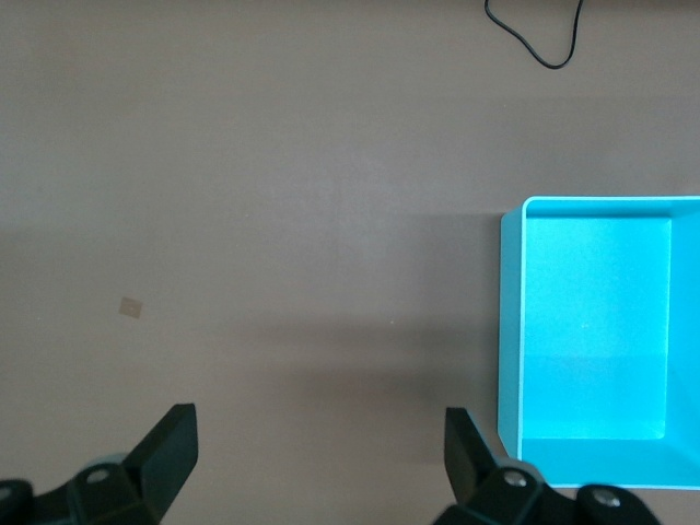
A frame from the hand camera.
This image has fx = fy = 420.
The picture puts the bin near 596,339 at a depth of 55.5 centimeters.
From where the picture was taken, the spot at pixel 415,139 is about 55.5 centimeters away.
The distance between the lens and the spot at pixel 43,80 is 56.6 centimeters.
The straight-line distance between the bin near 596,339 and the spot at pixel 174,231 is 58.0 centimeters.
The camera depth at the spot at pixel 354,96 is 55.6 centimeters.
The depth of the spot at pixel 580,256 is 55.2 centimeters.
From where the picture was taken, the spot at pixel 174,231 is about 56.7 centimeters away.
